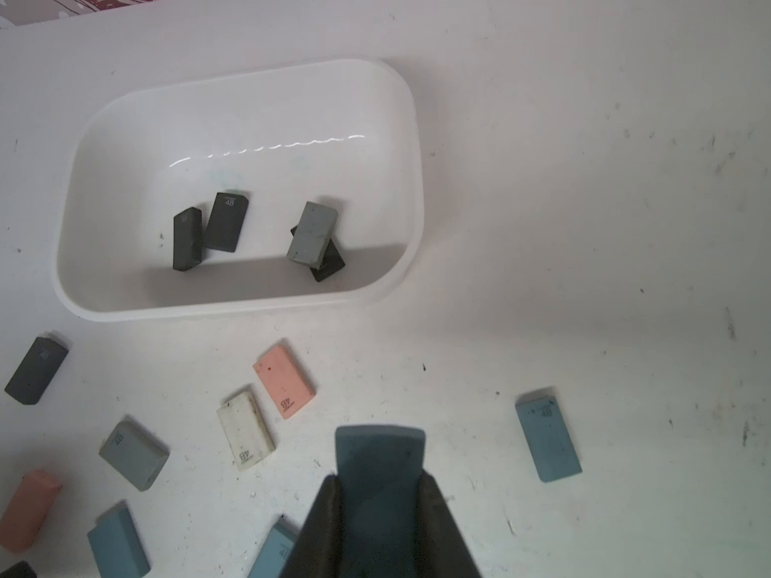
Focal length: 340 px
The real-world width of the small blue rectangular rubber eraser located at (x=543, y=424) is close to 26 mm.
A string stretched from the grey eraser located at (x=133, y=451) to the black eraser located at (x=32, y=376) would measure 109 mm.
As far as I can tell, the grey eraser located at (x=133, y=451) is 243 mm from the camera.
